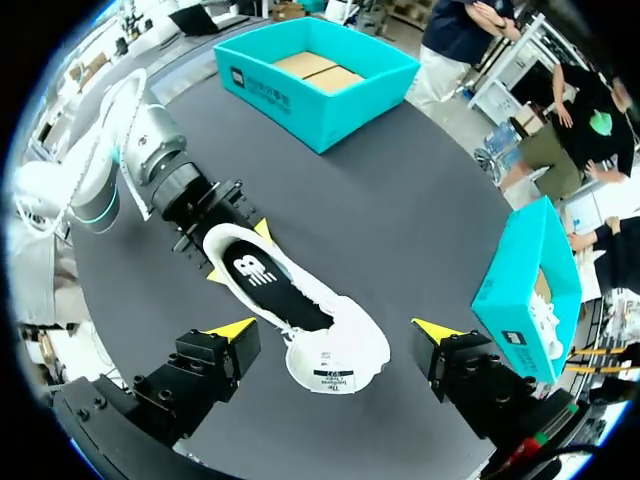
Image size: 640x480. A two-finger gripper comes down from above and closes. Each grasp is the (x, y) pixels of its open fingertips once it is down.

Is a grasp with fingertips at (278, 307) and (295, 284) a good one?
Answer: No

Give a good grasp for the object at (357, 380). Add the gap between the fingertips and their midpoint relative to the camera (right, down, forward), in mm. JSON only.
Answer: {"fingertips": [[268, 324], [306, 267]], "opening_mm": 85, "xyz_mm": [-59, 61, 245]}

